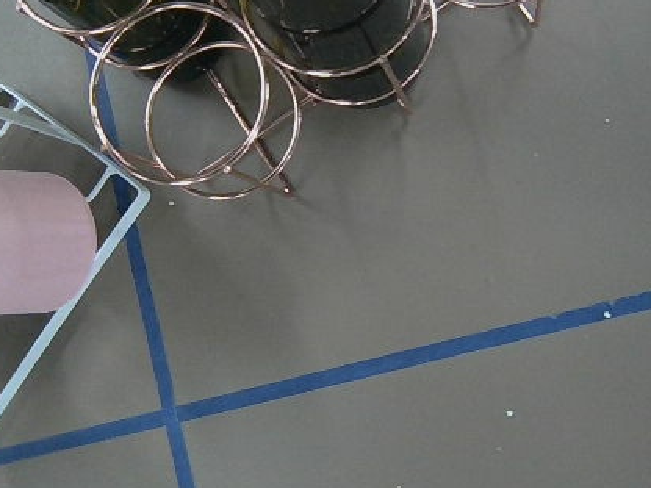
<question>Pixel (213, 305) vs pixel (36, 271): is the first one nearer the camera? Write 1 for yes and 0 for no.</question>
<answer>0</answer>
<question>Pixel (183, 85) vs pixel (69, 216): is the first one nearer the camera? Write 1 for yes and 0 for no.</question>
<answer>0</answer>
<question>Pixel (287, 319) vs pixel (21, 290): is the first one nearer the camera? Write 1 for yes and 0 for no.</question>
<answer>0</answer>
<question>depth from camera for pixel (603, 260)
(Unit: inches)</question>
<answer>about 15.7 inches</answer>
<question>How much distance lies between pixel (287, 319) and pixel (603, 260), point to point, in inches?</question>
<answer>about 7.2 inches</answer>
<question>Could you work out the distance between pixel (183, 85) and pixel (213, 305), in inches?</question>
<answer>about 5.4 inches</answer>
